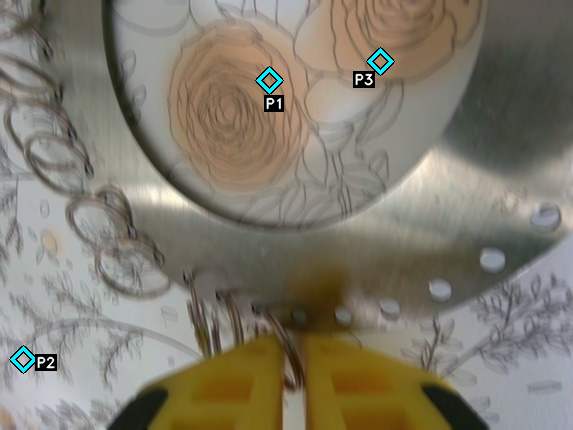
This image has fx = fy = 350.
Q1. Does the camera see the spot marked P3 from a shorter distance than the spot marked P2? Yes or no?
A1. Yes

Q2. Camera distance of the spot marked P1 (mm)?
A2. Approx. 76 mm

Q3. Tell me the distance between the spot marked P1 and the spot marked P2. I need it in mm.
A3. Approx. 184 mm

